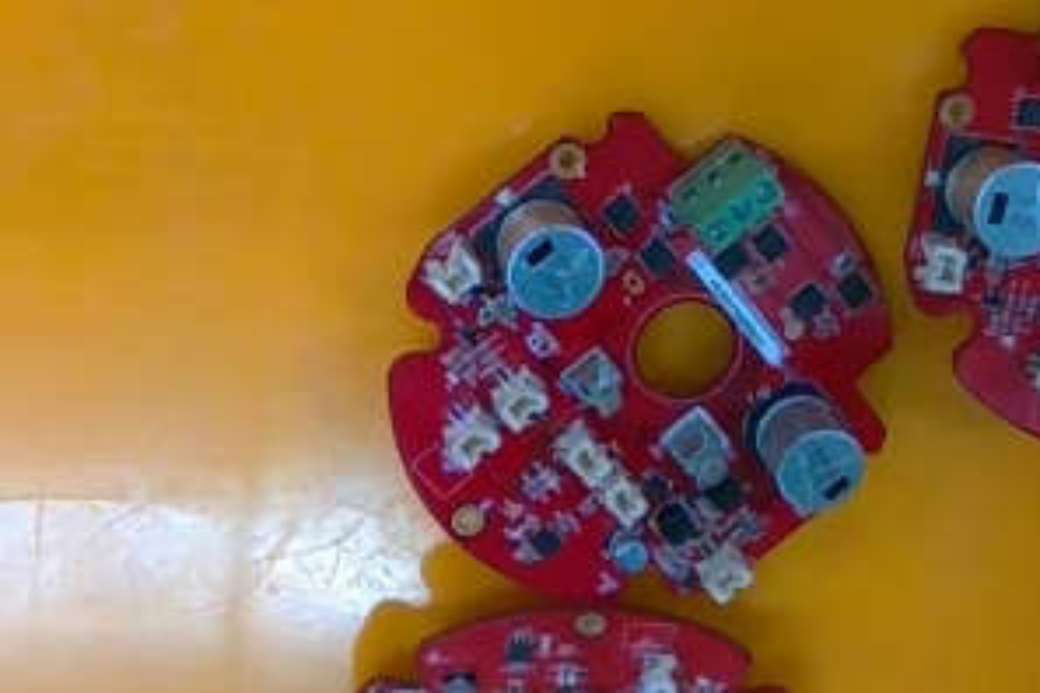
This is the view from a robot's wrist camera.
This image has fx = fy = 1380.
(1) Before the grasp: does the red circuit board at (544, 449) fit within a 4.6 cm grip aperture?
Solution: No
